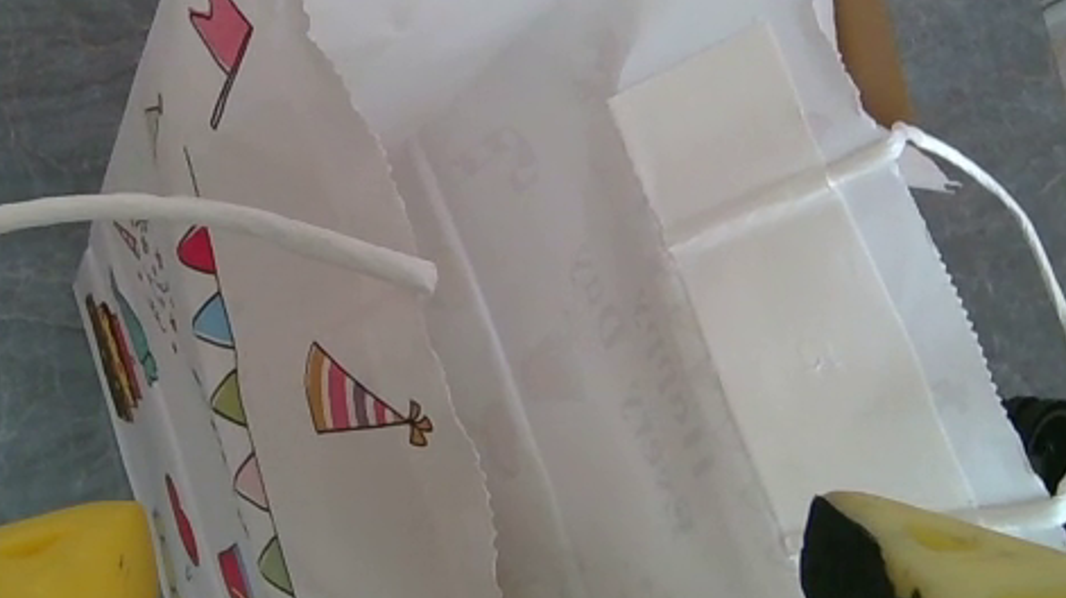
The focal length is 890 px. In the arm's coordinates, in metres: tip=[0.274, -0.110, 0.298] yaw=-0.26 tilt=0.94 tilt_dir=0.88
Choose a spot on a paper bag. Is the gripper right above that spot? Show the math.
Paper bag: pixel (394, 494)
Spot straight below the gripper: (100, 554)
Offset right in the image ≈ 0.007 m
Offset up in the image ≈ 0.007 m
Image right, in the arm's axes = (cos(yaw), sin(yaw)) = (cos(-0.26), sin(-0.26)) = (0.966, -0.257)
Image up, in the arm's axes = (-sin(yaw), cos(yaw)) = (0.257, 0.966)
Move = offset right · image right + offset up · image up = 0.007 · (0.966, -0.257) + 0.007 · (0.257, 0.966) = (0.009, 0.005) m
Goal = tip + move = (0.274, -0.110) + (0.009, 0.005) = (0.283, -0.105) m
Distance to move = √(0.009² + 0.005²) = 0.010 m
Lined up (within 0.02 m)? 0.010 < 0.02, so yes
